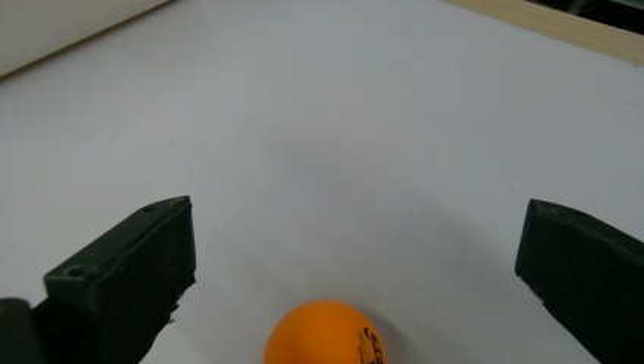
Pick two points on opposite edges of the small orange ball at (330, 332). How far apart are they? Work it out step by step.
Real size ≈ 3.3 cm
Edges: (272, 332), (377, 332)
Size in pixels = 377 − 272 = 105 px
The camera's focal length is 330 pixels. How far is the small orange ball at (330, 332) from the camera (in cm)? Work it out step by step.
Distance from the camera = focal length × real size / size in pixels = 330 × 3.3 / 105 = 10.4 cm
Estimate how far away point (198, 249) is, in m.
0.15
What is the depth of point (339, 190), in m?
0.17
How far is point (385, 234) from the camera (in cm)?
15.6
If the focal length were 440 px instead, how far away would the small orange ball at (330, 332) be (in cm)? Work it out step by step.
Distance from the camera = focal length × real size / size in pixels = 440 × 3.3 / 105 = 13.8 cm
